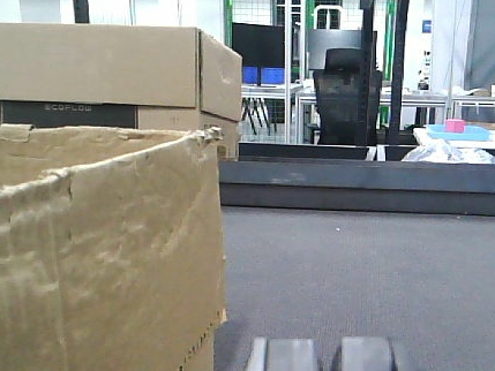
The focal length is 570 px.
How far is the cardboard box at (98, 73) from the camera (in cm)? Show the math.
Physical span ≈ 12.7 cm
Endpoints: (96, 104), (102, 26)
Apparent span = √((102 − 96)² + (104 − 26)²) = 78 px
Distance = focal length × physical span / apparent span = 570 × 12.7 / 78 = 92.8 cm
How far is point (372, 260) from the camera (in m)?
0.72
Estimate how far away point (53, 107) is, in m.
0.97
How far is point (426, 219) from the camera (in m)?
0.91
